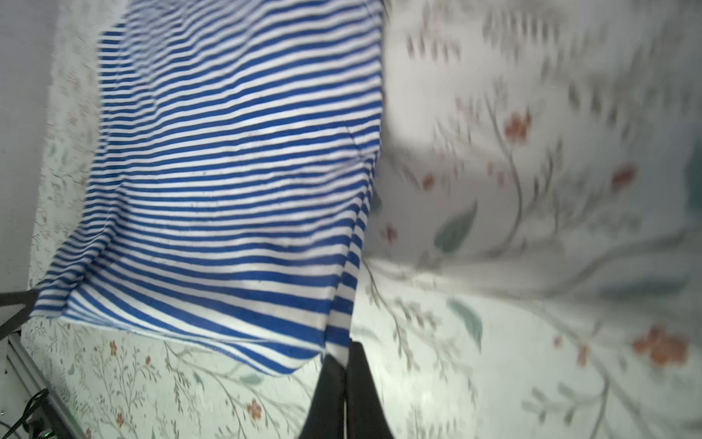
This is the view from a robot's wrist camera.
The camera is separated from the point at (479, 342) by 142 mm.
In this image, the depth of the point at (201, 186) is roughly 233 mm.
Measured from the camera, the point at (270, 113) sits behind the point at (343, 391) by 127 mm.
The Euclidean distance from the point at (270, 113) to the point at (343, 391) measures 187 mm.
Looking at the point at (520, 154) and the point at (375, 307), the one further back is the point at (375, 307).
